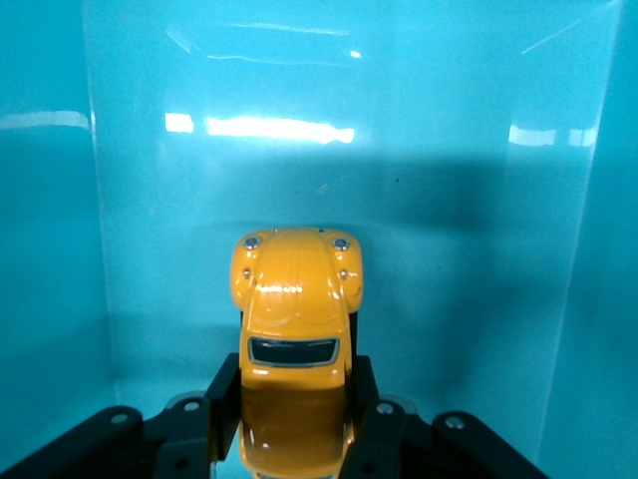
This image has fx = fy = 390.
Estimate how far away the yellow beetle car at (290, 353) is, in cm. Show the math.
Real size ≈ 3.8 cm
Edges: (239, 353), (352, 353)
Size in the image = 352 − 239 = 113 px
Distance = focal length × real size ÷ size in the image = 390 × 3.8 ÷ 113 = 13.1 cm
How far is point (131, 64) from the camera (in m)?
0.163
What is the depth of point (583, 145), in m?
0.165
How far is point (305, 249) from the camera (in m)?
0.135
